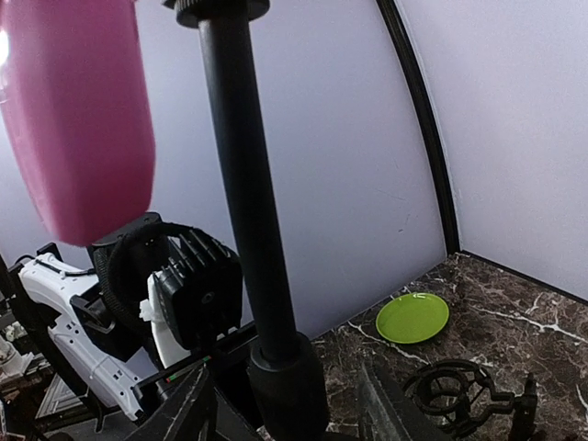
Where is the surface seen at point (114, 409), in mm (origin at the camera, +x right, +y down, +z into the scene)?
(-416, 456, 593)

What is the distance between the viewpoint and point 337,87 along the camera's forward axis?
2.028ft

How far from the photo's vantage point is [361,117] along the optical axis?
647 millimetres

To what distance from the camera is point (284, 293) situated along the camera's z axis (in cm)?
7.9

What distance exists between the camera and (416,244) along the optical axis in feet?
2.490

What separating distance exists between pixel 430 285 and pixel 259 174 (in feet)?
2.306

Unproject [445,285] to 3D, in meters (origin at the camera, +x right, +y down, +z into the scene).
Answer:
(0.361, 0.145, 0.641)

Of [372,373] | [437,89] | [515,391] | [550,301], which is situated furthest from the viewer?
[437,89]

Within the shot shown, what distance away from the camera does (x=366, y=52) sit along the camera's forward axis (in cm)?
62.0

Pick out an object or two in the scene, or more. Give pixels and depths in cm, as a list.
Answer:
- shock mount (459, 387): 23.9 cm
- green plate (412, 317): 58.8 cm

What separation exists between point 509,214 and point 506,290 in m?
0.162

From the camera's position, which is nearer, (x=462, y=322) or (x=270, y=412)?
(x=270, y=412)

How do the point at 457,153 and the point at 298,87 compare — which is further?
the point at 457,153

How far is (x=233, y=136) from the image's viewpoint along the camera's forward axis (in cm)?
6.6

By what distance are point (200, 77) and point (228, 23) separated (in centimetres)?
54.9

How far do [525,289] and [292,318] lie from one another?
656 millimetres

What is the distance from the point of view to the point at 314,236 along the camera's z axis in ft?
2.194

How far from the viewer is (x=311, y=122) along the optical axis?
24.31 inches
